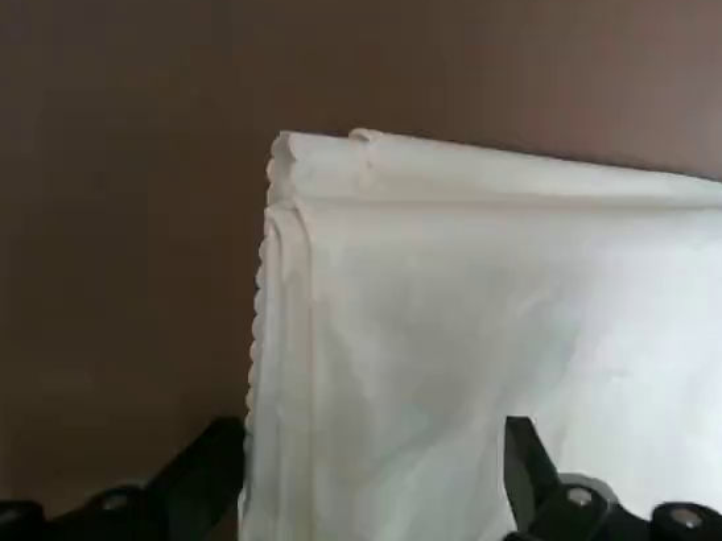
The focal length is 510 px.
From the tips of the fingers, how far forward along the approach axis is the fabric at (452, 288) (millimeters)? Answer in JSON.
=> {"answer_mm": 7}
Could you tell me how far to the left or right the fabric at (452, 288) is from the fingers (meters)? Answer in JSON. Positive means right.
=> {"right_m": 0.023}
